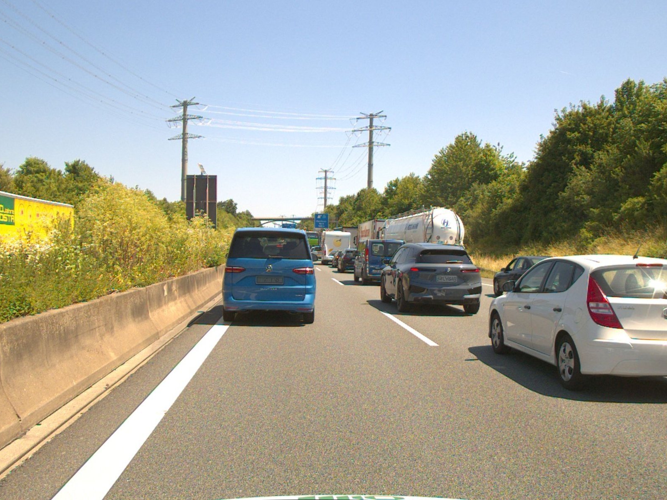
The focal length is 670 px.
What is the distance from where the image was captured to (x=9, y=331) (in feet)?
18.7

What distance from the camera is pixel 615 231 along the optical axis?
41.8 meters

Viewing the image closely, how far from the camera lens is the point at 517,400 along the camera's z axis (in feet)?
23.0

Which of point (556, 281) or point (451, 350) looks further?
point (451, 350)

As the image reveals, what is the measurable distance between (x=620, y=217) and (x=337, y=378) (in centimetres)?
3863

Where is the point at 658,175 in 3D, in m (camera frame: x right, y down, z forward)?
(18.90, -4.16, 39.73)

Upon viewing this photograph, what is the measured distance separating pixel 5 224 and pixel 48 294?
27.8 metres

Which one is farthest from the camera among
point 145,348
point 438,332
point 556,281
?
point 438,332

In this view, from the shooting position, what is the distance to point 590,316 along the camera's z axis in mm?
7350

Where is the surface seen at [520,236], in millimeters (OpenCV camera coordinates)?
(15603, -1127, 56597)

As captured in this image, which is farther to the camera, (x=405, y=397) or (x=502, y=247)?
(x=502, y=247)

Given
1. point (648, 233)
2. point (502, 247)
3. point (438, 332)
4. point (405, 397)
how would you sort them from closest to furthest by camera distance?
point (405, 397)
point (438, 332)
point (648, 233)
point (502, 247)

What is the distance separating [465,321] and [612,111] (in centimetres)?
4380

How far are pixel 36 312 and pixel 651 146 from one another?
43650mm

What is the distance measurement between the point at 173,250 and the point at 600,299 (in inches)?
378

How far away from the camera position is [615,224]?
42.8 metres

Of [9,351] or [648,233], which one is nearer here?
[9,351]

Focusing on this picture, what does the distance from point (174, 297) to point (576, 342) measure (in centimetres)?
863

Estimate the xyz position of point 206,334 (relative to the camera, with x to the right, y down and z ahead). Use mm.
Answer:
(-2176, 1386, 11471)

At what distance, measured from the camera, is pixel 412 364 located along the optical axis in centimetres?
904

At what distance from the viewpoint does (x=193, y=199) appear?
2750 cm

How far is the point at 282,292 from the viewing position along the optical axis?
1299 centimetres

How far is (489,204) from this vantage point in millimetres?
66499
